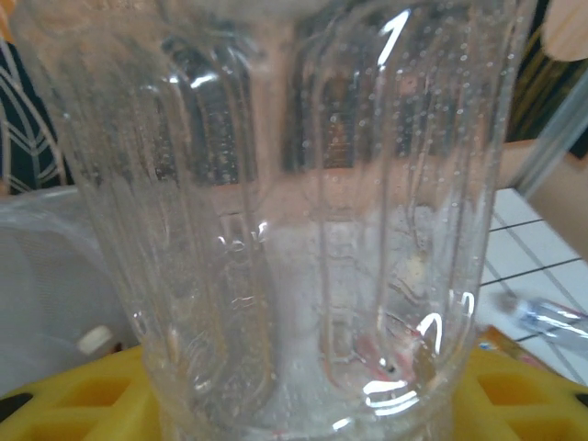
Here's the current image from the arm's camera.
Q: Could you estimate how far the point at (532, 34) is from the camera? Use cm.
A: roughly 53.2cm
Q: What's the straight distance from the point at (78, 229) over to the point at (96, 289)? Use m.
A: roughly 0.064m
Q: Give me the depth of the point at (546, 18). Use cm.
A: roughly 52.0cm
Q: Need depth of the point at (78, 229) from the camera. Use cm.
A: roughly 28.6cm
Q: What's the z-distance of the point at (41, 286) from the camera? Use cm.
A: roughly 29.8cm
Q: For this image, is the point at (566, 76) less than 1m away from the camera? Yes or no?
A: yes
